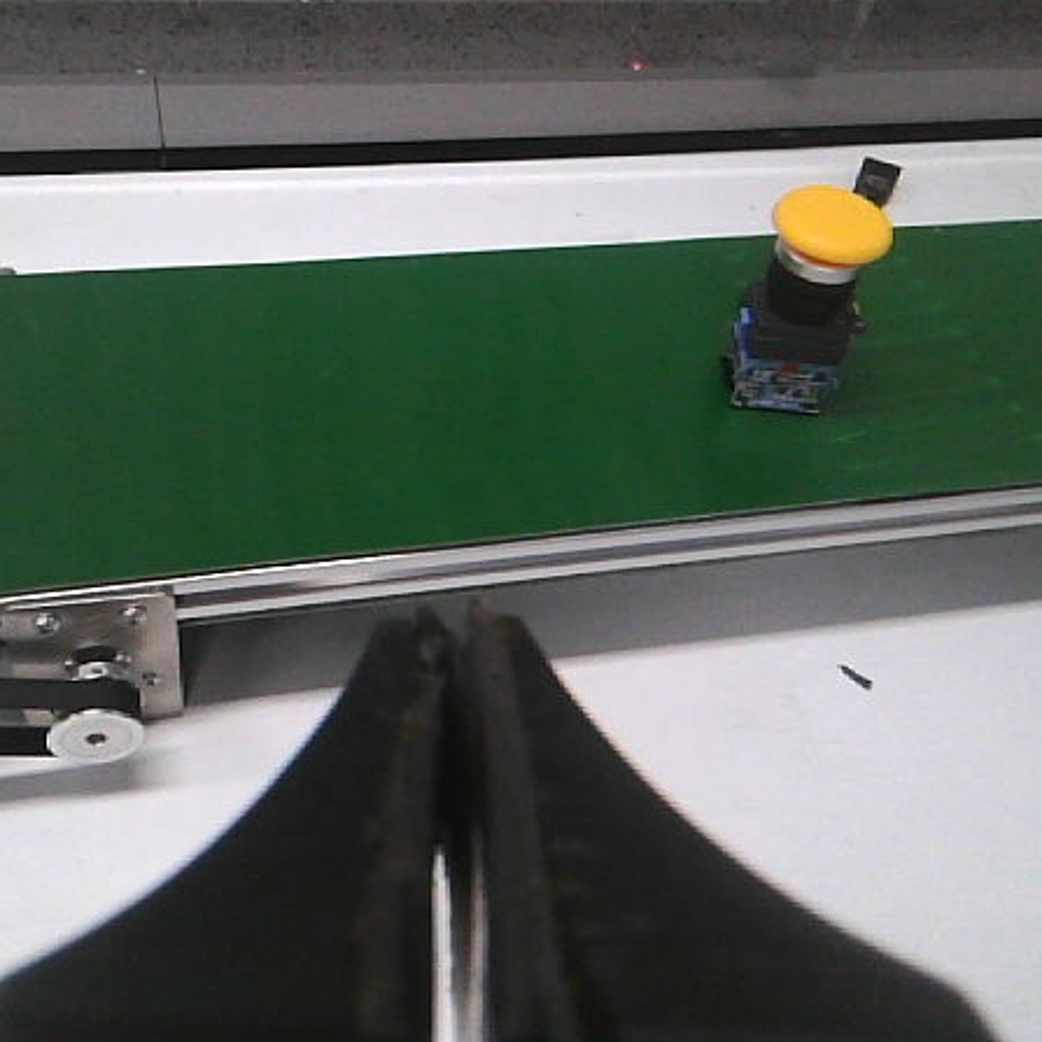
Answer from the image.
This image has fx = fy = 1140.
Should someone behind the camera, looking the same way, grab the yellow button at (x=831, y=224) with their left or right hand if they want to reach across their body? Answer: left
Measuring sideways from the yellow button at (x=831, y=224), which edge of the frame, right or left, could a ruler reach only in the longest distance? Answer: left
